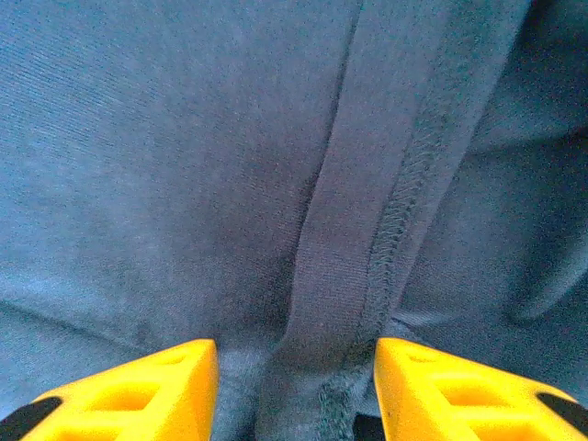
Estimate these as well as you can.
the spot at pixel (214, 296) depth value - 3.9 inches
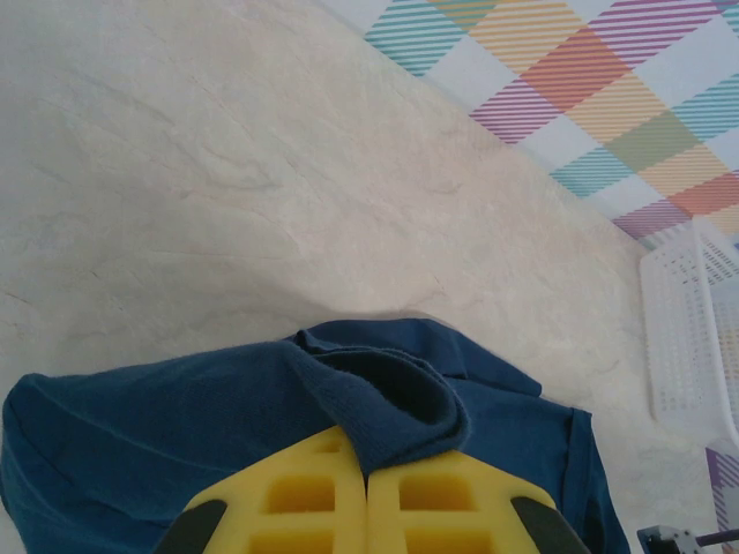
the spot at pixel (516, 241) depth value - 22.7 inches
